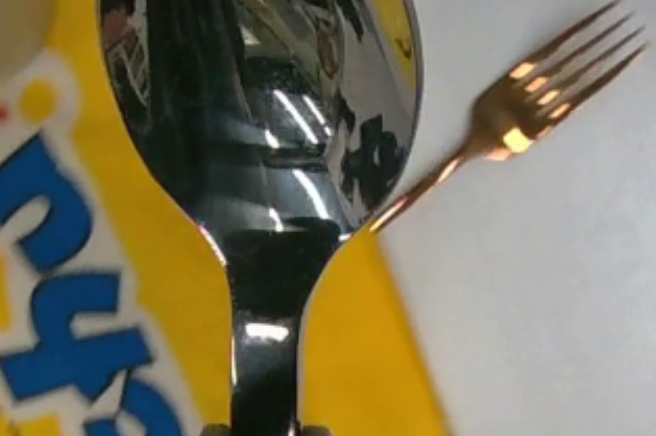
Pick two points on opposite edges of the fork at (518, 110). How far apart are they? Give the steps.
True span ≈ 10.6 cm
Endpoints: (371, 231), (631, 18)
Span in pixels = √((631 - 371)² + (231 - 18)²) = 336 px
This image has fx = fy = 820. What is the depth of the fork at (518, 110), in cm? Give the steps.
Distance = focal length × true span / span in pixels = 820 × 10.6 / 336 = 25.9 cm
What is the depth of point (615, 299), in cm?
27.9
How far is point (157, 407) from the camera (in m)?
0.320
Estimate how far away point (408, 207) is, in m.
0.283
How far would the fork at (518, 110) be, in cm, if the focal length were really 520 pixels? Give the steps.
Distance = focal length × true span / span in pixels = 520 × 10.6 / 336 = 16.4 cm
